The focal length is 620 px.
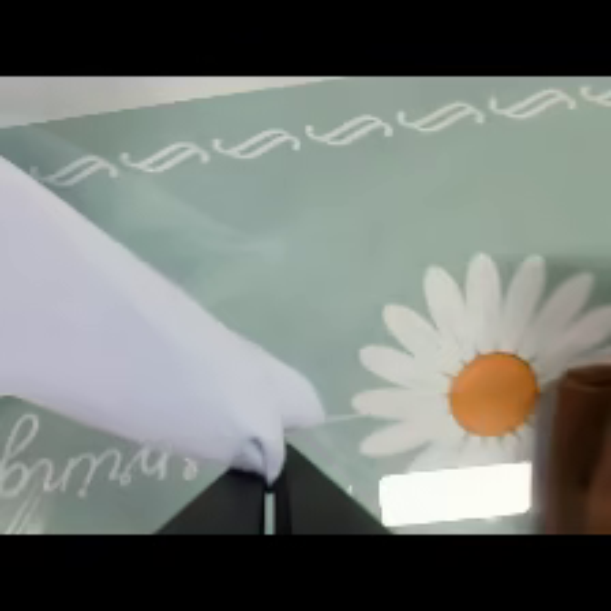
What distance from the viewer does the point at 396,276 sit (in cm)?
26.2

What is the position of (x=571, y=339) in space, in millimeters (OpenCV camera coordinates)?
(133, 0, 272)

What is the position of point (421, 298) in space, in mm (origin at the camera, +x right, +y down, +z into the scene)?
(66, -18, 265)

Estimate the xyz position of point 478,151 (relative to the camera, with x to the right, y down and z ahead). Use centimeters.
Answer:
(8.5, -7.6, 25.1)

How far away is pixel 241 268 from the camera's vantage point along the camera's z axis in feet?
0.855

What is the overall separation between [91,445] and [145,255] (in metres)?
0.089

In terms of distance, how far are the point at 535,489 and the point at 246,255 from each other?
0.557 feet

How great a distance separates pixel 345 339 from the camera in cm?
26.8

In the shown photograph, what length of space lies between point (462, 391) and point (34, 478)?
7.66 inches

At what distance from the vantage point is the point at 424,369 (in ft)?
0.893

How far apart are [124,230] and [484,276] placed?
0.151 m

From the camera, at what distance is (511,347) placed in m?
0.272

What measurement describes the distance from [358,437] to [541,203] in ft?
0.409

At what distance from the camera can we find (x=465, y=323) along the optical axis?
268 millimetres

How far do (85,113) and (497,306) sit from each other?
0.611 feet

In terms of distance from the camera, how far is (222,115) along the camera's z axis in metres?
0.247

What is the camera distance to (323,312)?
0.871 feet

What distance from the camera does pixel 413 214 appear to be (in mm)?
256
